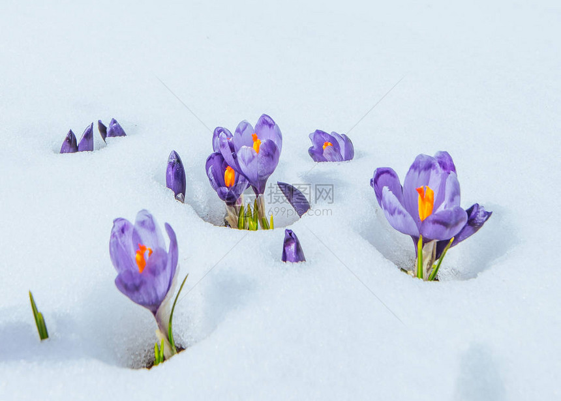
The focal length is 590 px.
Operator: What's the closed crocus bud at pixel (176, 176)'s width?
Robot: 12mm
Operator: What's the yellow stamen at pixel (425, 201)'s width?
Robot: 8mm
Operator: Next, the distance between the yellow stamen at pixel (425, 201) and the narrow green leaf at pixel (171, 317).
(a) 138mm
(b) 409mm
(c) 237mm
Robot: a
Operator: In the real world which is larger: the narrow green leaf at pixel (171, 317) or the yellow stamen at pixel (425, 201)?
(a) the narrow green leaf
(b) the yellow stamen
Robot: a
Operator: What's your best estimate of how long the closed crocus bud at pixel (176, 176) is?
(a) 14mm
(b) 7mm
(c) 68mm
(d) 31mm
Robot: d
